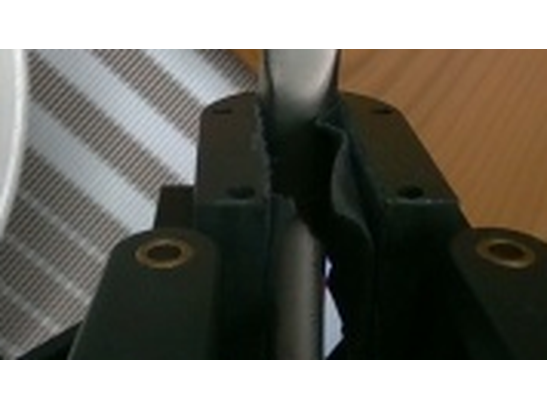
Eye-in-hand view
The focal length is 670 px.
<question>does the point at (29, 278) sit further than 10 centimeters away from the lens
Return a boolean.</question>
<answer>True</answer>
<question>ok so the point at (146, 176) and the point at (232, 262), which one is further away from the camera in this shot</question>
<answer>The point at (146, 176)</answer>
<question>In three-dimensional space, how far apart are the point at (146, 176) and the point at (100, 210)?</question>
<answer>1.8 centimeters</answer>
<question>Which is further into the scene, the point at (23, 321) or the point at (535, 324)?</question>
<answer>The point at (23, 321)</answer>
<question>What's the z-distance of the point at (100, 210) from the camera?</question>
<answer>20.6 centimeters</answer>
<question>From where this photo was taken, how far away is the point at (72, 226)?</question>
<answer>20.4 centimeters</answer>
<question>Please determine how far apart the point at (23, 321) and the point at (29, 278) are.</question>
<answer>1.3 centimeters</answer>
